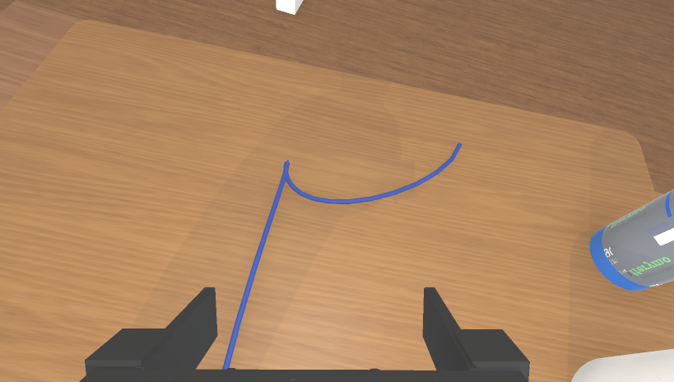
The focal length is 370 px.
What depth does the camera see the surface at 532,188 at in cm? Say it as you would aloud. thirty-five centimetres
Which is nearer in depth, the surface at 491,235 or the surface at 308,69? the surface at 491,235
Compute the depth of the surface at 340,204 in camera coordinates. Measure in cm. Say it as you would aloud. thirty-two centimetres
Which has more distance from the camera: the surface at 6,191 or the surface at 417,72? the surface at 417,72
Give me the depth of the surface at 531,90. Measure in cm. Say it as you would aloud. one hundred sixty-nine centimetres
